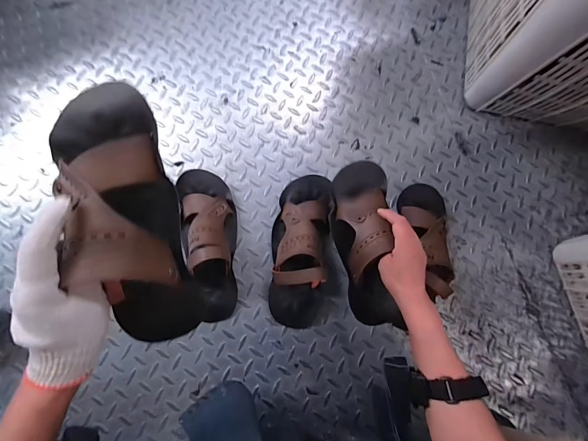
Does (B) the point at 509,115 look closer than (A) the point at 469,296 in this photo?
No

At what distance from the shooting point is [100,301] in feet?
0.879

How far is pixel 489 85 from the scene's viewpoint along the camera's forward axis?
0.633 metres

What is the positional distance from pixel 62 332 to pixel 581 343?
0.860 metres

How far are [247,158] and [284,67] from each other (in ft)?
0.787

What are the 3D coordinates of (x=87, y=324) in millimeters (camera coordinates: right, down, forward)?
(-175, 87, 257)

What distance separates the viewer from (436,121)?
70.7 cm

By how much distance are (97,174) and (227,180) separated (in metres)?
0.379

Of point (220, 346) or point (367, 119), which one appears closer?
point (220, 346)

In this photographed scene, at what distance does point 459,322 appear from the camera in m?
0.631

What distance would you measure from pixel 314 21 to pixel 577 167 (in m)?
0.679

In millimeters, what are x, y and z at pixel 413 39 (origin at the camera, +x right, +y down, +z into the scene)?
(284, -432, 735)

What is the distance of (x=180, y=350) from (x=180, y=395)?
7.6 cm

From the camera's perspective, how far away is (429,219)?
613 mm

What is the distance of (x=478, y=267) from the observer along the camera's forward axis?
2.146 feet

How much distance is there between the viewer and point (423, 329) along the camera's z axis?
421 millimetres

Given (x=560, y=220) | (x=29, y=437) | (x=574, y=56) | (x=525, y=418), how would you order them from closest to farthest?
1. (x=29, y=437)
2. (x=574, y=56)
3. (x=525, y=418)
4. (x=560, y=220)

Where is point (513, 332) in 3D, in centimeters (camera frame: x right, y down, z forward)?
(43.1, 21.9, 63.8)

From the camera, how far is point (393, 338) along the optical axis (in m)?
0.609

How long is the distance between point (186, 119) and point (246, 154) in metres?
0.157

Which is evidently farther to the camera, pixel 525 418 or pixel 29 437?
pixel 525 418

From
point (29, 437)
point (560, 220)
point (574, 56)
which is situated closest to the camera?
point (29, 437)

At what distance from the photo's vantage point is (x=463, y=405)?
0.387 metres
